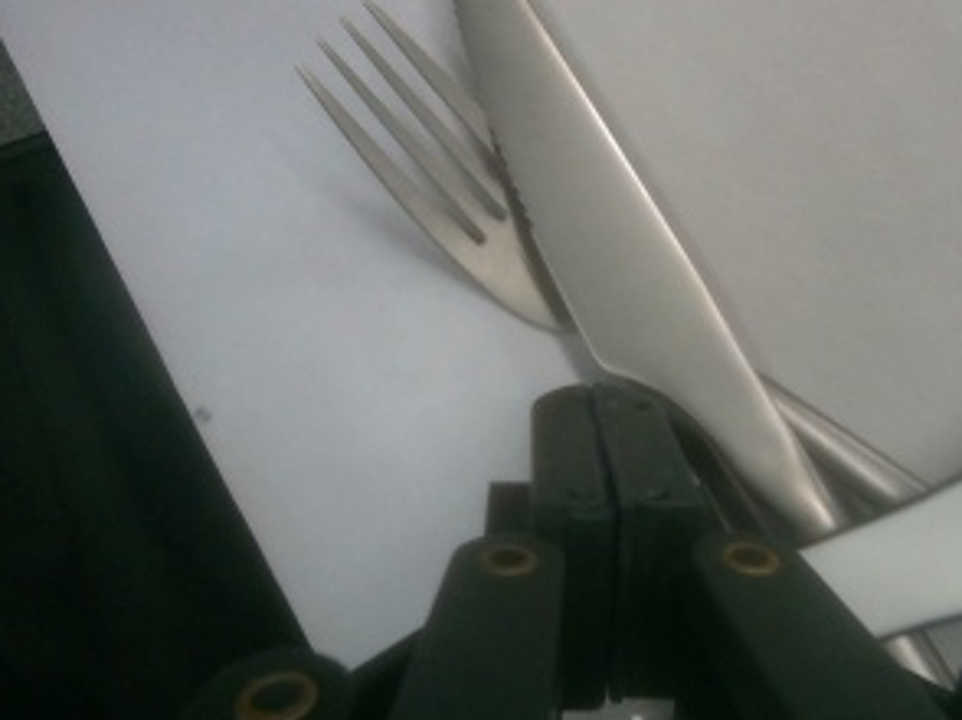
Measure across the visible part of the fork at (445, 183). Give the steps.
Actual size ≈ 2.0 cm
Edge pixels: (410, 212), (491, 146)
Size in the image = √((491 - 410)² + (212 - 146)²) = 104 px
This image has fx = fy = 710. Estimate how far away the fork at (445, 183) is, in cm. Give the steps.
Depth = focal length · actual size / size in the image = 710 · 2.0 / 104 = 13.7 cm
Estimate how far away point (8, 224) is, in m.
0.190
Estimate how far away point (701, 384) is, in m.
0.099
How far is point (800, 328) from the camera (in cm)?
12.1
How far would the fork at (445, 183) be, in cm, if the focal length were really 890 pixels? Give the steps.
Depth = focal length · actual size / size in the image = 890 · 2.0 / 104 = 17.1 cm
